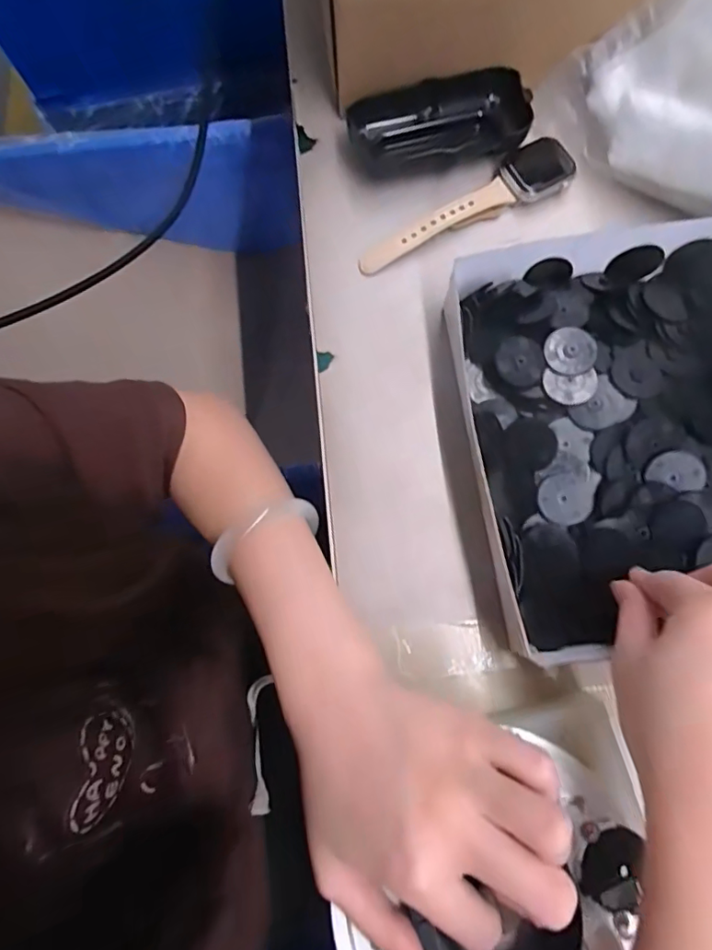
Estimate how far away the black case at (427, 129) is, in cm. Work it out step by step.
Edges: (348, 141), (531, 103)
True size: about 11.8 cm
Apparent size = sqrt((531 - 348)^2 + (141 - 103)^2) = 187 px
Focal length: about 520 px
Depth = focal length * true size / apparent size = 520 * 11.8 / 187 = 32.8 cm
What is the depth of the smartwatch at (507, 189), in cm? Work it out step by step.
Edges: (358, 261), (570, 155)
True size: about 14.7 cm
Apparent size = sqrt((570 - 358)^2 + (261 - 155)^2) = 237 px
Depth = focal length * true size / apparent size = 520 * 14.7 / 237 = 32.3 cm
